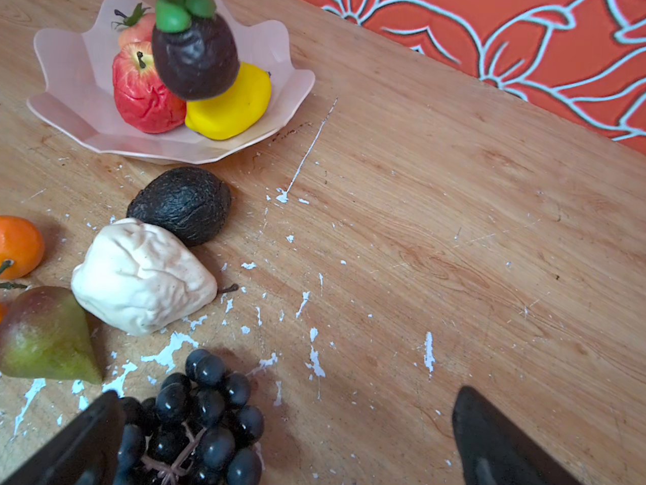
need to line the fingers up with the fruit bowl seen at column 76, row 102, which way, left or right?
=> Left.
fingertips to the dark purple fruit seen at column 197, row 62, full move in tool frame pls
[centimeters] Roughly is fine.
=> Left 6 cm; up 7 cm; forward 18 cm.
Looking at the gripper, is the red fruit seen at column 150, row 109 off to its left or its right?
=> Left.
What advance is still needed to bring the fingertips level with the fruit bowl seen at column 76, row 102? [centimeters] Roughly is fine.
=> Approx. 26 cm.
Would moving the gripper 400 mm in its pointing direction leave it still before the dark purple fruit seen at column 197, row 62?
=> No.
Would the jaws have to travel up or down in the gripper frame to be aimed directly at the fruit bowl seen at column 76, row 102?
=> Up.
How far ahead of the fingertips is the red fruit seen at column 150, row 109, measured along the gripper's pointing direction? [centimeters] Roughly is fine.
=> Approx. 25 cm.
